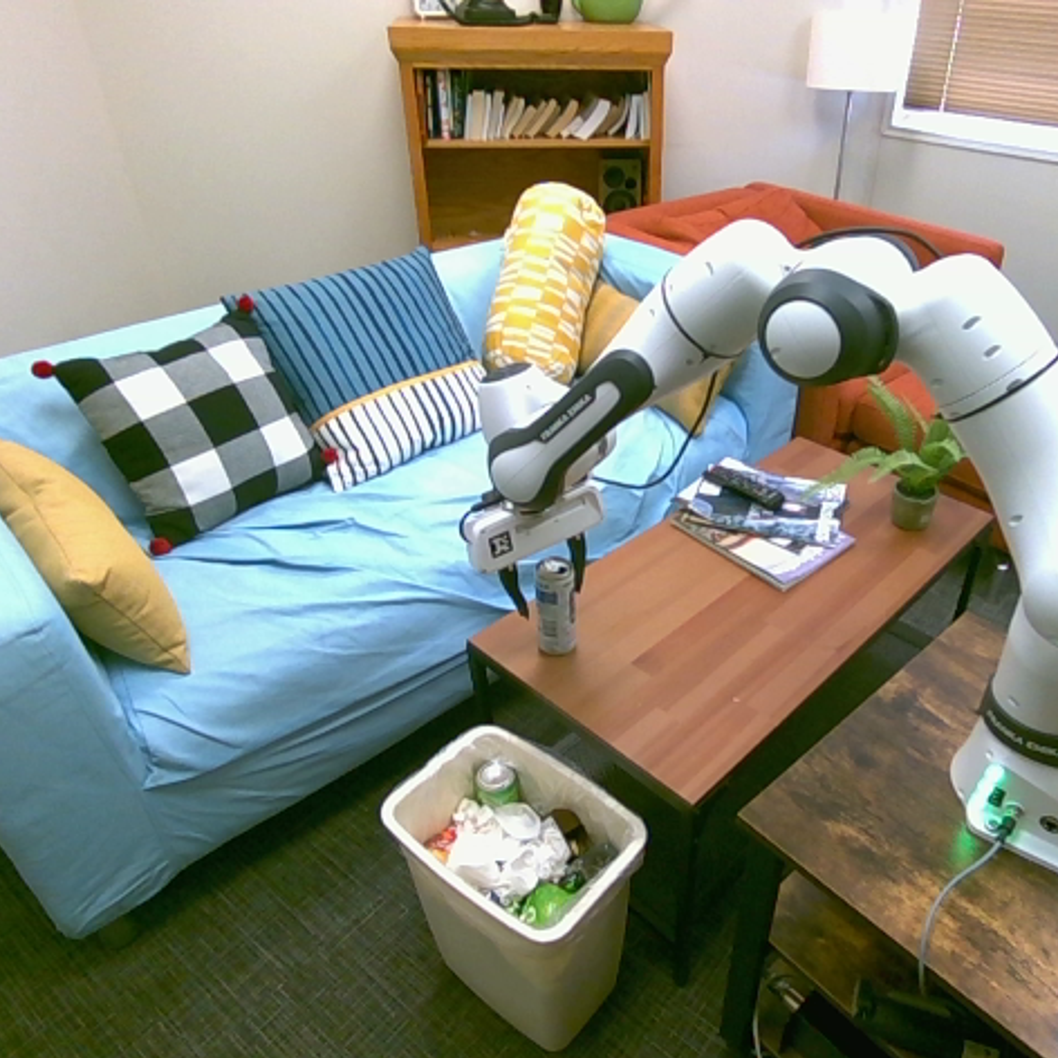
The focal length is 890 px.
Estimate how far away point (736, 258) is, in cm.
82.6
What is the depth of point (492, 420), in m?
1.093
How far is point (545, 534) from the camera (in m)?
1.206
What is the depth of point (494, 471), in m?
1.012
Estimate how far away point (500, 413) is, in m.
1.084
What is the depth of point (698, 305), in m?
0.859
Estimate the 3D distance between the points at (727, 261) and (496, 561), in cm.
52.6
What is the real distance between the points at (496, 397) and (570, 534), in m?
0.244
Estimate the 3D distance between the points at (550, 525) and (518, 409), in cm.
18.7
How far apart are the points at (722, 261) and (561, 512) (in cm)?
47.6
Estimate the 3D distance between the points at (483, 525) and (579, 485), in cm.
14.0
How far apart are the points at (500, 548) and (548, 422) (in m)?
0.269
